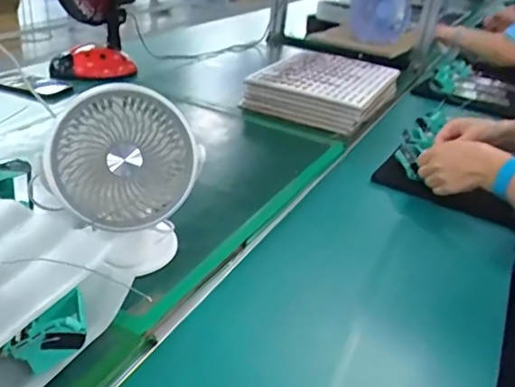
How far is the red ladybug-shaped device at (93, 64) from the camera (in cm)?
120.6
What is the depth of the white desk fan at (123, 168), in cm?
55.7
